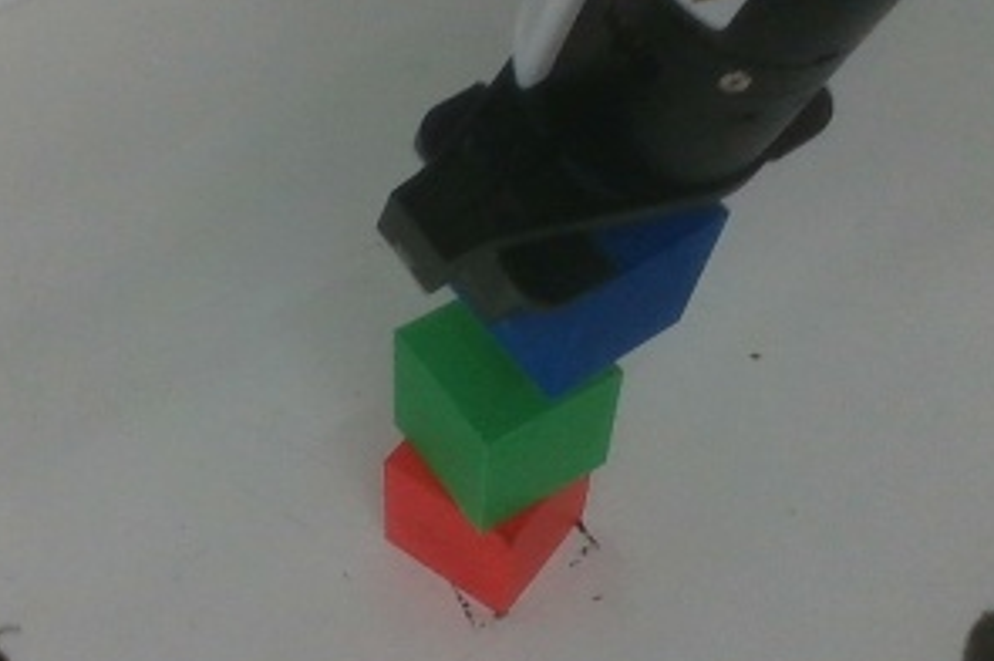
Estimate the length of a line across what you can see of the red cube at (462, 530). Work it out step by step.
True size ≈ 6.0 cm
Opposite edges: (386, 516), (558, 549)
Apparent size = √((558 - 386)² + (549 - 516)²) = 175 px
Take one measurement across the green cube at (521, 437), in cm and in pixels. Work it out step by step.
True size ≈ 7.0 cm
Opposite edges: (395, 386), (594, 467)
Apparent size = √((594 - 395)² + (467 - 386)²) = 215 px
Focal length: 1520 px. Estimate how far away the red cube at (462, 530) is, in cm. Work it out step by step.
Distance from the camera = focal length × true size / apparent size = 1520 × 6.0 / 175 = 52.1 cm
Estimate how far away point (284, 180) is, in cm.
64.9
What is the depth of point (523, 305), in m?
0.357
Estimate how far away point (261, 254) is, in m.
0.626
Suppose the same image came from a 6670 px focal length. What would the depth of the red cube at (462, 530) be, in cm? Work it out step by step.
Distance from the camera = focal length × true size / apparent size = 6670 × 6.0 / 175 = 228.7 cm
